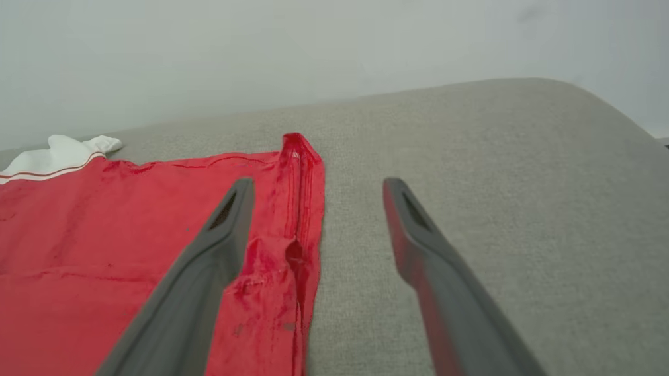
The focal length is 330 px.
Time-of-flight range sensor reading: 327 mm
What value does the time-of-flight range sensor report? The time-of-flight range sensor reports 327 mm.
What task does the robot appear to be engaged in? Possibly handling or folding cloth
What margin of depth does the pale wall at column 222, row 14 have over the garment at column 90, row 252 in centimetres? Digits only. 24.6
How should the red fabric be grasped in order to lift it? Pinch it gently by an edge
Could you work out the distance between the spot at pixel column 638, row 1 and the garment at column 90, row 252 in centimetres? Digits only. 83.9
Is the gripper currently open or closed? Open
